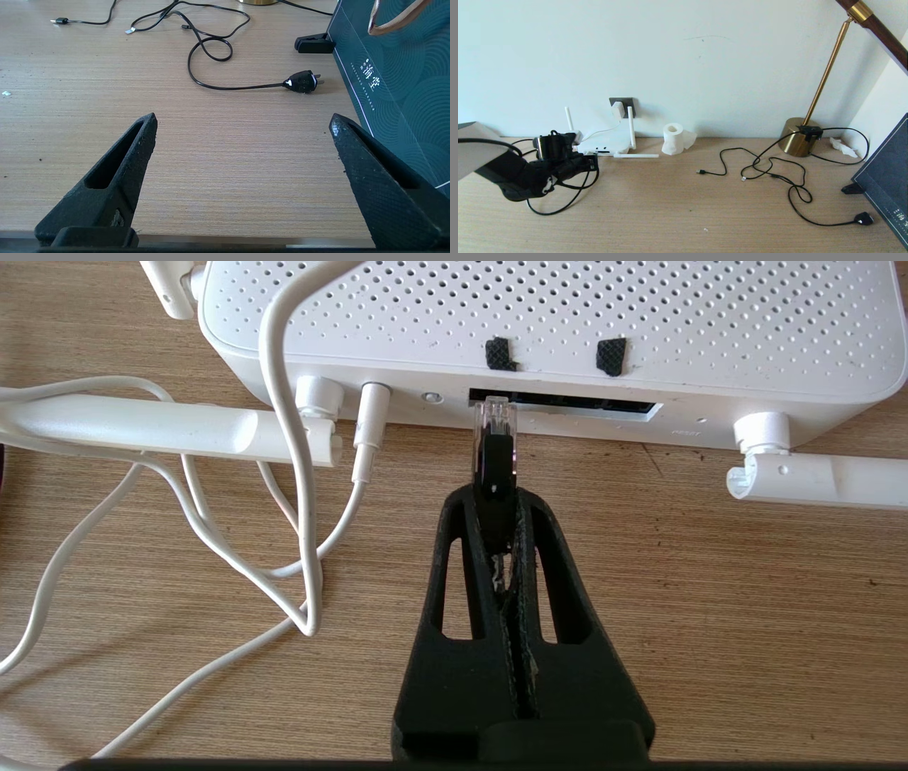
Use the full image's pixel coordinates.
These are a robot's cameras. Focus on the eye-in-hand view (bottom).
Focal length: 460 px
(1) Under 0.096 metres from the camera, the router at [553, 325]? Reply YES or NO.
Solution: NO.
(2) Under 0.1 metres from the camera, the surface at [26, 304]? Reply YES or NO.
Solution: NO.
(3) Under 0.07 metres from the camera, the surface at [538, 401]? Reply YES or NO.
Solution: NO.
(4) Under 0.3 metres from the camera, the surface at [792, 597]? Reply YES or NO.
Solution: YES.
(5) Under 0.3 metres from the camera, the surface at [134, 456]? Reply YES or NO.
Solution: YES.
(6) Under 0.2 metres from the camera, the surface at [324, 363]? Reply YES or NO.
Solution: YES.
